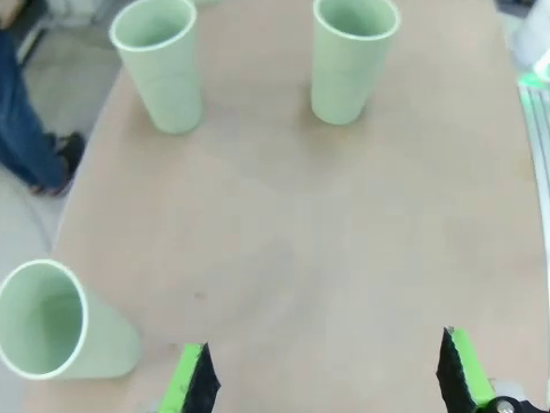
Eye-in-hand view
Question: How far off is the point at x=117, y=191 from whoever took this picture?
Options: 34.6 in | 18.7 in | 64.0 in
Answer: 18.7 in

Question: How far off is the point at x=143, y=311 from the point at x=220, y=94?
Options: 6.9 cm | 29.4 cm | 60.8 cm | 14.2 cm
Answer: 29.4 cm

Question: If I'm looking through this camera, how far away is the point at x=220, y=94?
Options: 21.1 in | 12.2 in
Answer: 21.1 in

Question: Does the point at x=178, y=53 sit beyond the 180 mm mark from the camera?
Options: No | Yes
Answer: Yes

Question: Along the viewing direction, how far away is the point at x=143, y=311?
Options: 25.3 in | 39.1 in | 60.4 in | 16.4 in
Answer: 16.4 in

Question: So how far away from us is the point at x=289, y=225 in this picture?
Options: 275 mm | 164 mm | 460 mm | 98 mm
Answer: 460 mm

